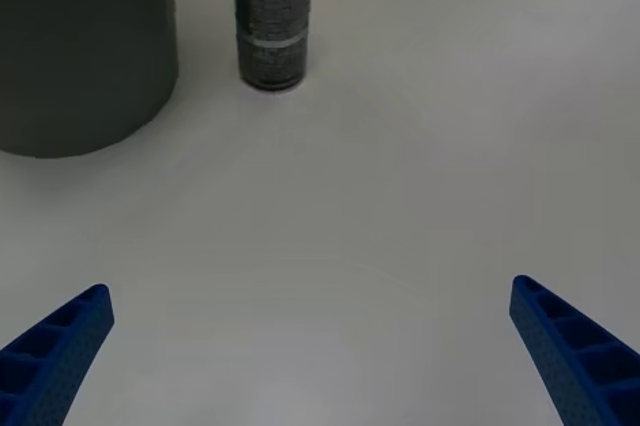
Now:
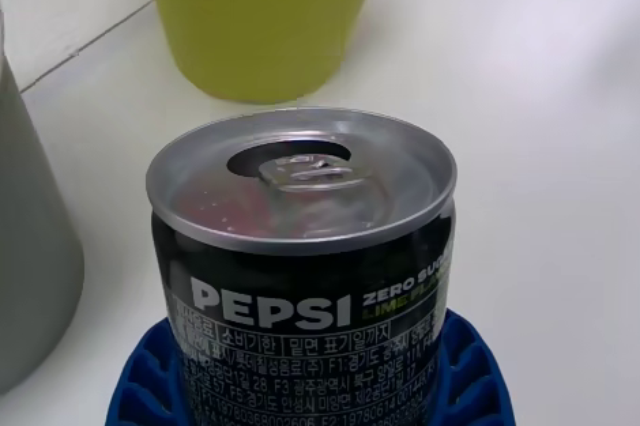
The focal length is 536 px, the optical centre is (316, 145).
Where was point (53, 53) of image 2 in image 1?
out of view
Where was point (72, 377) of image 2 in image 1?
[174, 133]
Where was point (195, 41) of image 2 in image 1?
out of view
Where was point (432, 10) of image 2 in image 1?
out of view
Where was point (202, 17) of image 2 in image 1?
out of view
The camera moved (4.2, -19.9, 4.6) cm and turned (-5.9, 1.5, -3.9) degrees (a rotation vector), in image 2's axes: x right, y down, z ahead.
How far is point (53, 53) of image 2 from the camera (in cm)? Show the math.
Same point in image 1: out of view, so can't triangulate
Depth by eye ≈ 44.3 cm
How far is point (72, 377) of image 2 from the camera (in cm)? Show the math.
Same point in image 1: (174, 133)
Lens distortion: small
Without the rotation = (174, 133) rotated by (5.9, -1.5, 3.9) degrees = (161, 67)
Shift in y = 67 − 377 = -310 px
Pixels from centre = 67 − 145 = -78 px
Depth = (focal length × move down − pixels from centre × move ahead) / shift = (536 × (-19.9) − (-78) × 4.6) / (-310) = (-10666.4 − (-358.8)) / (-310) = -10307.6 / (-310) = 33.3 cm
